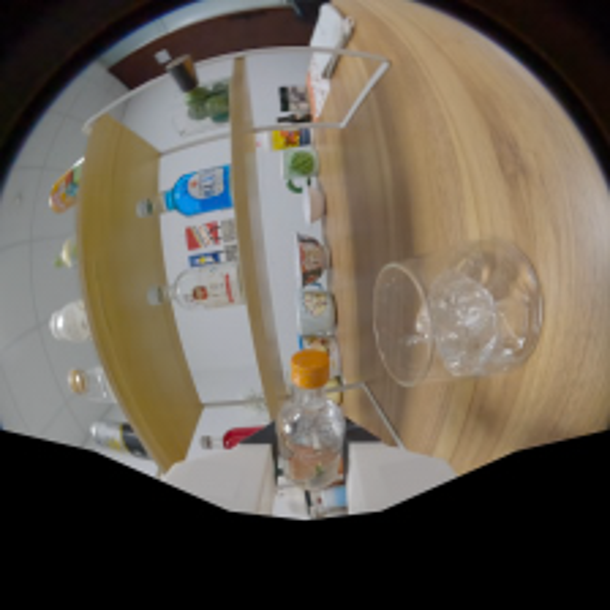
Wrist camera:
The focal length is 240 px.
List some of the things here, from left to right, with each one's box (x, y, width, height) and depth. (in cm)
1. clear glass bottle: [147, 261, 98, 47], 18.0 cm
2. blue liquid bottle: [163, 166, 71, 49], 15.9 cm
3. green plant: [289, 152, 24, 25], 52.9 cm
4. clear glass cup: [373, 240, 169, 147], 7.9 cm

